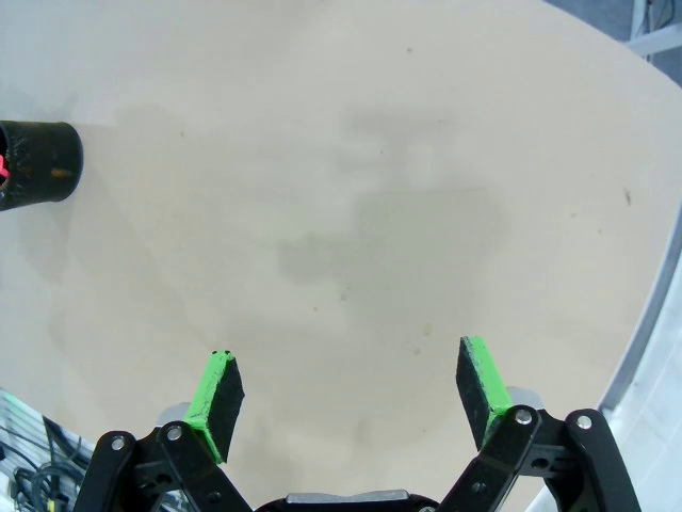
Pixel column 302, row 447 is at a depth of 360 millimetres.
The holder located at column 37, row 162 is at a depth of 243 millimetres.
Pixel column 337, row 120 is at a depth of 289 millimetres.
